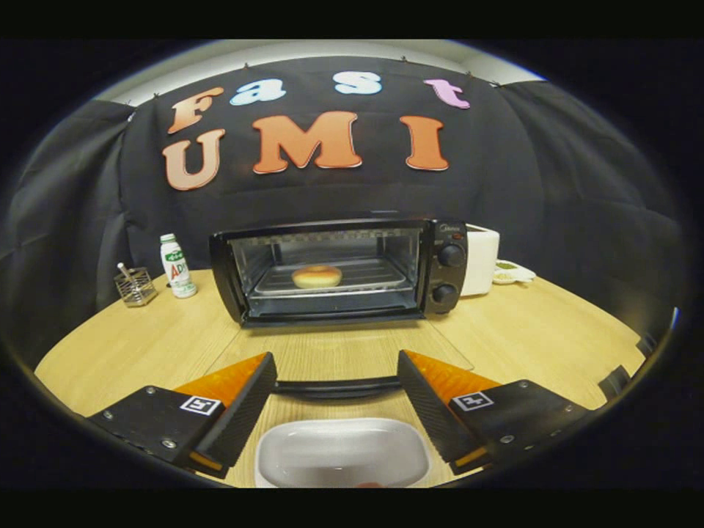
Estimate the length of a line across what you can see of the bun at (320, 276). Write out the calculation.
True size ≈ 7.8 cm
Edge pixels: (292, 276), (341, 276)
Apparent size = 341 - 292 = 49 px
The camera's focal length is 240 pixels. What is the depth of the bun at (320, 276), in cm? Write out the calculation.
Distance = focal length * true size / apparent size = 240 * 7.8 / 49 = 38.2 cm
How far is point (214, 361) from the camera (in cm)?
29.5
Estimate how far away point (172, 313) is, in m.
0.459
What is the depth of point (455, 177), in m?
0.730
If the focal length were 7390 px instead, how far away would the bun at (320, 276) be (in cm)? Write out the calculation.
Distance = focal length * true size / apparent size = 7390 * 7.8 / 49 = 1176.4 cm
